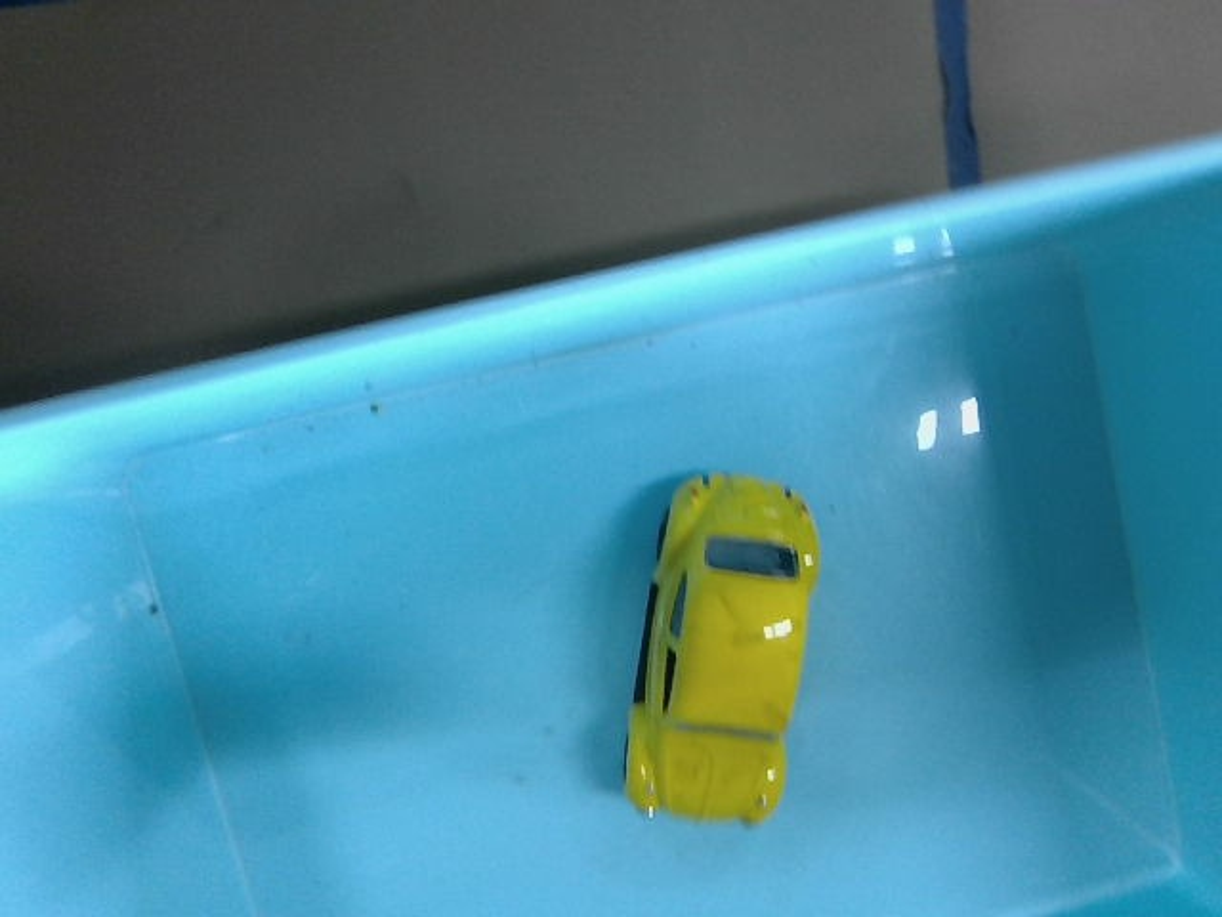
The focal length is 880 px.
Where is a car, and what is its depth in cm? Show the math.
Pixel: (736, 574)
Endpoints: (696, 818), (751, 478)
Apparent span = sqrt((751 - 696)^2 + (818 - 478)^2) = 344 px
True span: about 9.9 cm
Depth = focal length * true span / apparent span = 880 * 9.9 / 344 = 25.3 cm
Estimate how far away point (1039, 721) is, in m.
0.30
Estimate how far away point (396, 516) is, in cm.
27.7
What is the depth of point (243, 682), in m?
0.28
